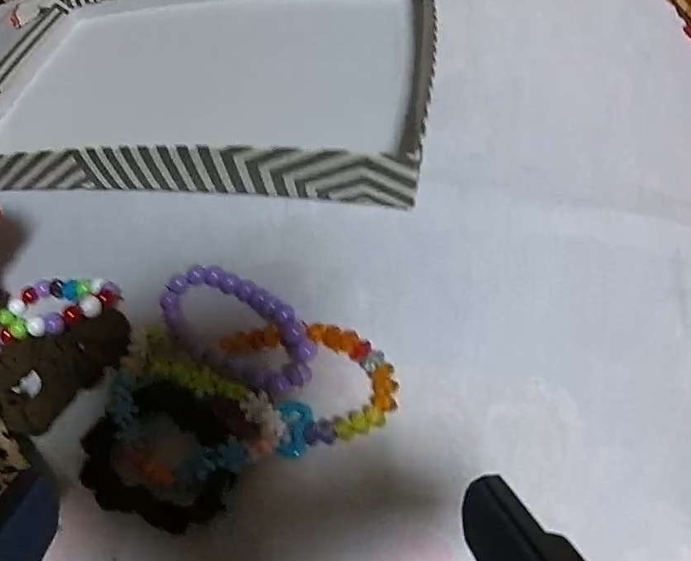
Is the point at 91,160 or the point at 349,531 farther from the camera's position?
the point at 91,160

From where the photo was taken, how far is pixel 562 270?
229 mm

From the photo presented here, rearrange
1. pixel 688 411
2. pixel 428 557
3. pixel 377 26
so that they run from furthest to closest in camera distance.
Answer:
pixel 377 26 → pixel 688 411 → pixel 428 557

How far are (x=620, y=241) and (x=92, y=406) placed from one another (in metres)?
0.271

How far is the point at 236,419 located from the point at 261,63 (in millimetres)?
243

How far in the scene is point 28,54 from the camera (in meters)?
0.346

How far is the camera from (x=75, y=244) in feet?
0.826

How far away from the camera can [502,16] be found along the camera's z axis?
35.2 centimetres

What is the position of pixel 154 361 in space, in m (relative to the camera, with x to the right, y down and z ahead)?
(-0.081, 0.034, 0.205)

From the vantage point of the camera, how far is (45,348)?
19.4 centimetres

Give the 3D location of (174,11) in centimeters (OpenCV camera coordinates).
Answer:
(-13.5, -23.8, 37.8)

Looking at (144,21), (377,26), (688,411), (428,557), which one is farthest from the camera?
(144,21)

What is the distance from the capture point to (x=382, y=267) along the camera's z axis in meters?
0.233

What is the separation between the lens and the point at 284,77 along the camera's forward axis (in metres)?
0.310

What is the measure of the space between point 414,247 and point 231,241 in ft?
0.291

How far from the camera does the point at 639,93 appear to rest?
30.3 centimetres

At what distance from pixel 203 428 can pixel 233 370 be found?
2.7 cm

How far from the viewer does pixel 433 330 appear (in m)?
0.216

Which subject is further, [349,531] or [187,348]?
[187,348]

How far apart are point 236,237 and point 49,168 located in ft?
0.409

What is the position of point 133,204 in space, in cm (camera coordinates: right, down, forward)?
(-11.6, -4.4, 26.3)

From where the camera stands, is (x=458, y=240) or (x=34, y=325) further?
(x=458, y=240)

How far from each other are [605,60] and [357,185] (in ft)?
0.802
